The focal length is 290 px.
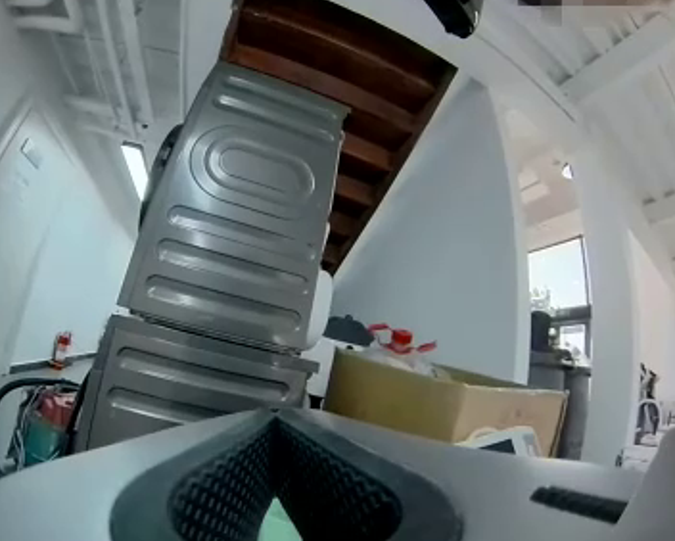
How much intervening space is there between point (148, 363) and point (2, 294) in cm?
221.7

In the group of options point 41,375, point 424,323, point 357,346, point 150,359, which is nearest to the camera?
point 150,359

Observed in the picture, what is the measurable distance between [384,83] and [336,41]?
37.5 centimetres

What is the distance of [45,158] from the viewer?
146.1 centimetres

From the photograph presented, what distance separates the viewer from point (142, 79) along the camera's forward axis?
1.40 metres

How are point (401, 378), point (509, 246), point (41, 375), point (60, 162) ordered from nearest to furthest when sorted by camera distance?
point (401, 378) → point (509, 246) → point (60, 162) → point (41, 375)

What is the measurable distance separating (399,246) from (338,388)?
1.20 meters

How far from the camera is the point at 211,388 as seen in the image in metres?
0.59

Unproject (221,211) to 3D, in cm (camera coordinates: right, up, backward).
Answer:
(-28.9, 15.1, -68.2)

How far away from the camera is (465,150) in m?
1.56

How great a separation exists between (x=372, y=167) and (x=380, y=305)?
0.91 metres

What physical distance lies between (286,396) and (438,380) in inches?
13.97

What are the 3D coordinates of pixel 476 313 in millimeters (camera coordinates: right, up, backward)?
(613, -186, -1256)

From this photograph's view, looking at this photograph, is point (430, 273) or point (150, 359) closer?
point (150, 359)

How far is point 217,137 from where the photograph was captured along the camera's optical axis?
2.334 feet

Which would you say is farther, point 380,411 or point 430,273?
point 430,273

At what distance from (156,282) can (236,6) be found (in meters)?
1.45

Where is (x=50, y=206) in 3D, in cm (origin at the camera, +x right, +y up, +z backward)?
(-242.6, 58.0, -170.4)

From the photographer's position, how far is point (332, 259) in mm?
2325

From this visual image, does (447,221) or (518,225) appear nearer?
(518,225)

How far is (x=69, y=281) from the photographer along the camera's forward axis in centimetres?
233.5

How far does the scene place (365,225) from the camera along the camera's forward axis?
6.993 ft

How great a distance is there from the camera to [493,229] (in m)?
1.28
